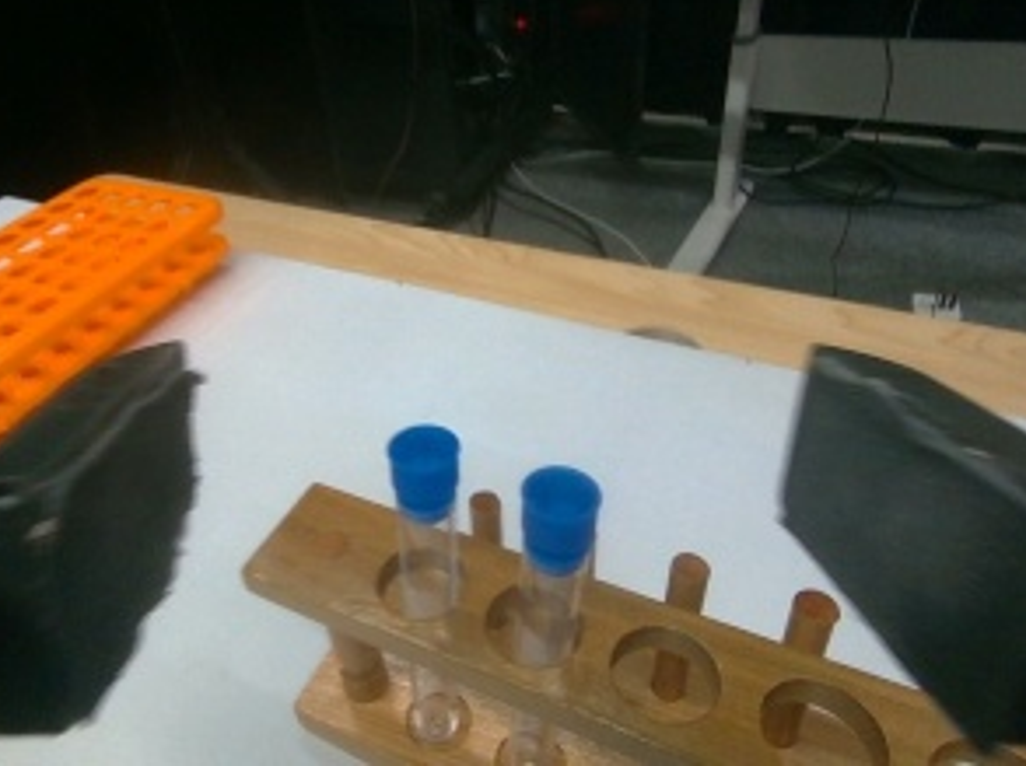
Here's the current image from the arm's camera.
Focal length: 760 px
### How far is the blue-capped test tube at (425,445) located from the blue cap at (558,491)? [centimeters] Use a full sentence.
As the crow flies, the blue-capped test tube at (425,445) to the blue cap at (558,491) is 3.2 centimetres.

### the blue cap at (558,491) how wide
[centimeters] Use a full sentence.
The blue cap at (558,491) measures 1.4 centimetres across.

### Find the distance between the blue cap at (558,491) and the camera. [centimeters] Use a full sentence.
The estimated depth of the blue cap at (558,491) from the camera is 15.6 centimetres.

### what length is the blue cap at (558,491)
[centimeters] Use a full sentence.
End to end, the blue cap at (558,491) spans about 2.2 centimetres.

